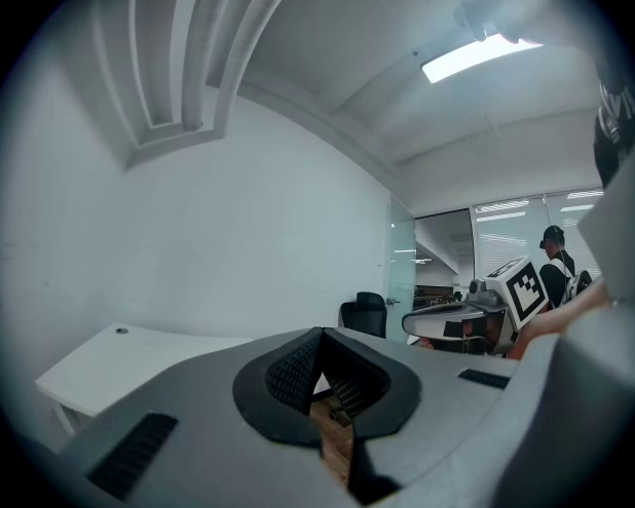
Question: The spot at (x=226, y=299) is how far from the camera?
Answer: ~2.7 ft.

Question: For the spot at (x=299, y=159) and the spot at (x=306, y=116), whose distance to the camera is larger?
Answer: The spot at (x=306, y=116).

Question: Less than 3 ft from the camera: is that where the spot at (x=405, y=248) is? Return a boolean.
Answer: False

Question: Who's farther from the camera here, the spot at (x=356, y=277) or the spot at (x=313, y=216)?
Answer: The spot at (x=356, y=277).

Question: depth from camera for the spot at (x=259, y=203)
Answer: ~3.2 ft.

Question: distance the spot at (x=356, y=277) and the spot at (x=306, y=116)
Answer: ~6.1 ft.

Question: How much is the distance from the spot at (x=405, y=248) to the spot at (x=299, y=159)?
Answer: ~5.8 ft.

